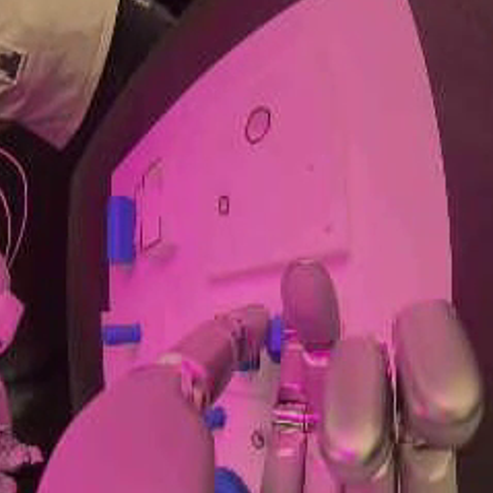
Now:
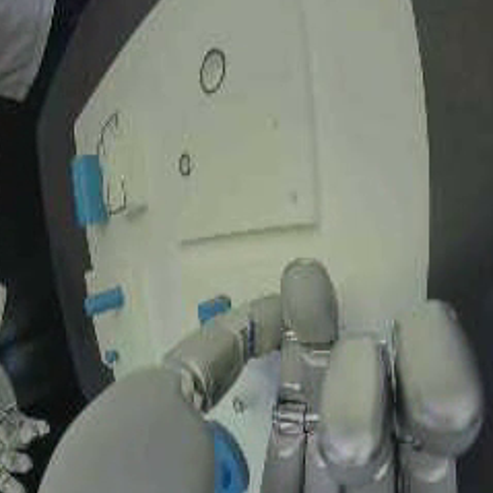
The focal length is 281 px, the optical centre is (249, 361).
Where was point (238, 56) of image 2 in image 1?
[282, 113]
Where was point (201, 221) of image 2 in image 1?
[234, 256]
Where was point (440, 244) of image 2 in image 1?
[459, 267]
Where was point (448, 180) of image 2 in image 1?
[463, 211]
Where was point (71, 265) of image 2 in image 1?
[89, 305]
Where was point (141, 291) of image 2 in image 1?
[162, 328]
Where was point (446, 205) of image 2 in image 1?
[463, 232]
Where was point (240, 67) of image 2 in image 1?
[283, 122]
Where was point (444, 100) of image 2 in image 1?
[456, 146]
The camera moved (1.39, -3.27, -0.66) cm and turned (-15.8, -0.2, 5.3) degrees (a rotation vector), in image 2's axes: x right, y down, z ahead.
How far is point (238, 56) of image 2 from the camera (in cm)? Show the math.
Same point in image 1: (282, 113)
Lens distortion: too large to triangulate
Depth ≈ 12.0 cm
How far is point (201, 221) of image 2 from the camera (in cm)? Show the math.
Same point in image 1: (234, 256)
Lens distortion: too large to triangulate
Depth ≈ 17.0 cm
